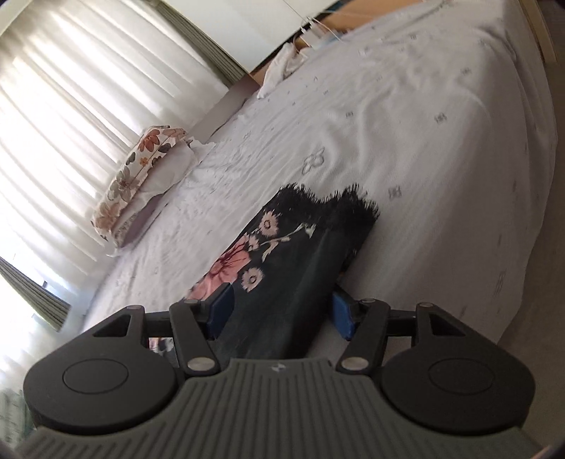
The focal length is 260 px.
Operator: What's the camera depth reading for the pants at (283,254)? Answer in a sentence.
Robot: The pants at (283,254) appears at a camera distance of 22 centimeters.
Operator: Now determine: the point at (431,288) or the point at (249,241), which is farther from the camera? Answer in a sentence.
Robot: From the camera's viewpoint, the farther of the point at (431,288) and the point at (249,241) is the point at (249,241).
Operator: Check whether the distance from the camera to the point at (486,141) is below 30 centimeters. Reply YES or NO.
Robot: YES
Operator: Given the point at (392,126) and the point at (117,130), return the one closer to the camera. Answer in a sentence.
Robot: Of the point at (392,126) and the point at (117,130), the camera is closer to the point at (392,126).
Operator: depth from camera for the point at (457,110)
Answer in a sentence.
Robot: The camera is separated from the point at (457,110) by 16 centimeters.
